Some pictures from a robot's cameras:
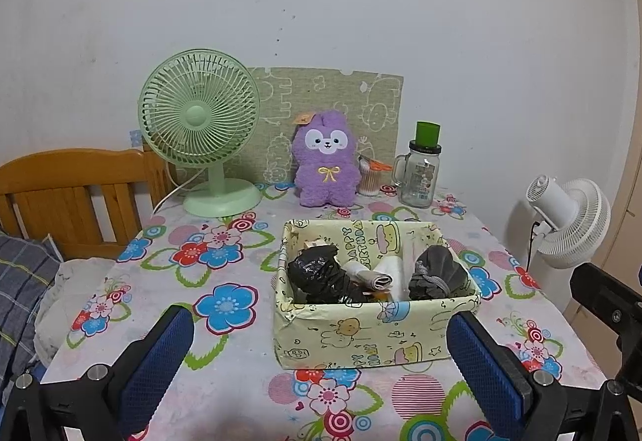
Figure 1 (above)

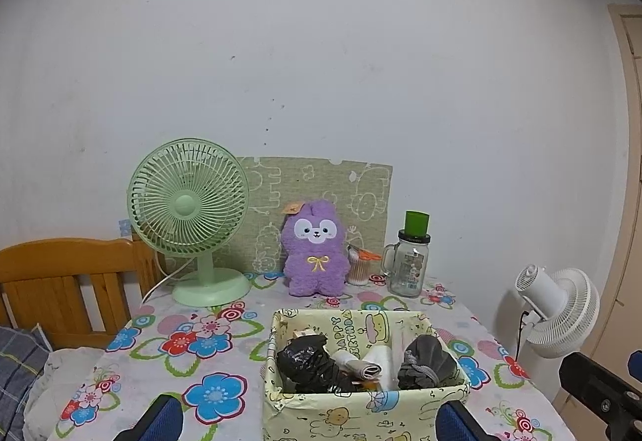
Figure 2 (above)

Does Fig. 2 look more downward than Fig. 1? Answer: No
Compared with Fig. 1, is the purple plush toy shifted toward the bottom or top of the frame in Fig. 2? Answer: Bottom
